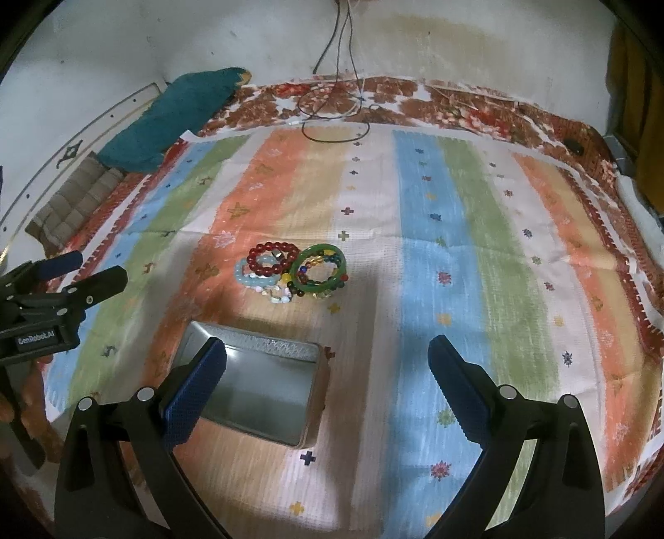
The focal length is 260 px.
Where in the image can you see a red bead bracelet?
(272, 246)

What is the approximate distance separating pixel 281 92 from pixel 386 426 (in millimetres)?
1002

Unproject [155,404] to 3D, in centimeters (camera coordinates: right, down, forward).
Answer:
(-5.8, 4.3, 6.0)

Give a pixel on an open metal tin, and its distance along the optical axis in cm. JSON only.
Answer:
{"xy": [270, 344], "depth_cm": 23.1}

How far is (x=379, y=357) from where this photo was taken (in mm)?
255

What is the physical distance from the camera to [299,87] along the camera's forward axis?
76.5 centimetres

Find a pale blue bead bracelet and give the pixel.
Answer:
[245,280]

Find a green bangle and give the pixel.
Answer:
(320, 249)

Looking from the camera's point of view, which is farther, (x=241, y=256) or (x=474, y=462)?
(x=241, y=256)

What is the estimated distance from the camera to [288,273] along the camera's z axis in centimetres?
33.6

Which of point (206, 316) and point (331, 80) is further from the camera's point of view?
point (331, 80)

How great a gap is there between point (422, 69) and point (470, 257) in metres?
0.800

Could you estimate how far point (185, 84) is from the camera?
2.250 ft

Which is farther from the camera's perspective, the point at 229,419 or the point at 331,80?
the point at 331,80

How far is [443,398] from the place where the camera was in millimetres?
221

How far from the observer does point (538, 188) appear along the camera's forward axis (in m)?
0.421

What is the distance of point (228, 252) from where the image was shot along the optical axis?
363 millimetres

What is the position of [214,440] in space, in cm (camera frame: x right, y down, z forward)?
(-12.3, 17.8, 20.6)

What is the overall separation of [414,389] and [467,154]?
54.0 cm

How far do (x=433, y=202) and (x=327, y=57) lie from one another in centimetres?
76.6

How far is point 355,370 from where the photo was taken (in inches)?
9.89
